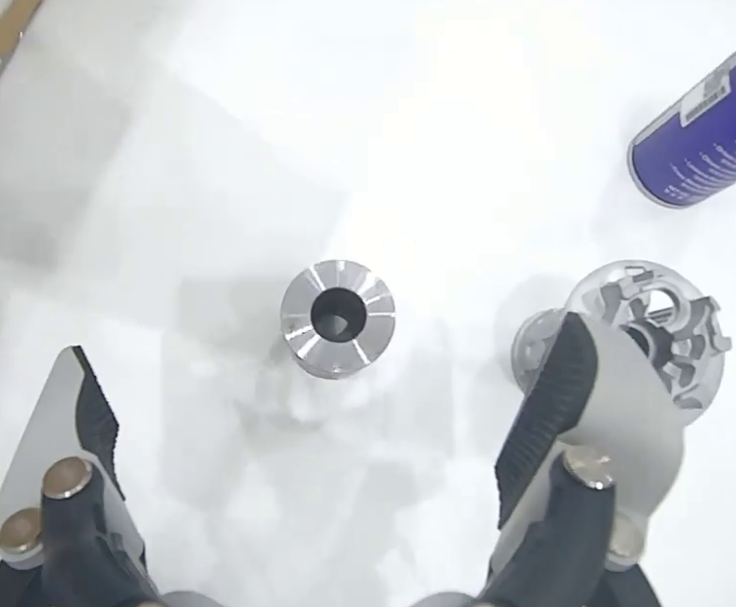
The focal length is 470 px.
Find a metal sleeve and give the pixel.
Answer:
(340, 320)

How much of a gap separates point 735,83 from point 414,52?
5.26 inches

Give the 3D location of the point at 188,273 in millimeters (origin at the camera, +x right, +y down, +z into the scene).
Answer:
(-80, -11, 201)

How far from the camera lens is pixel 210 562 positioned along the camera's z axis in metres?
0.183

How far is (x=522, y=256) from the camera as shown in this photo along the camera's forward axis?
216 millimetres

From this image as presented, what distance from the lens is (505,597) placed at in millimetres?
64

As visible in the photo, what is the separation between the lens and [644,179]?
0.724ft

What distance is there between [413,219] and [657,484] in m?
0.150

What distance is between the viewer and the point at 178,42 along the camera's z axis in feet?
0.713

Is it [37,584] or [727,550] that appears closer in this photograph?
[37,584]

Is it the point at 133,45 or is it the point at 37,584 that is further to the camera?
the point at 133,45

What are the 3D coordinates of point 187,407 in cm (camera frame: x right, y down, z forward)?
(-7.7, 4.5, 19.2)

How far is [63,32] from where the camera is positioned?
0.213m

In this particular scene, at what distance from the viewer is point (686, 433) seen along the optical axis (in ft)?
0.690

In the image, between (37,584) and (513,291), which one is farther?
(513,291)

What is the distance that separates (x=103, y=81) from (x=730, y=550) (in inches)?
13.98

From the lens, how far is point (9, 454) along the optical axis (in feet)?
0.595

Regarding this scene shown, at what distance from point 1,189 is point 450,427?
0.227 m
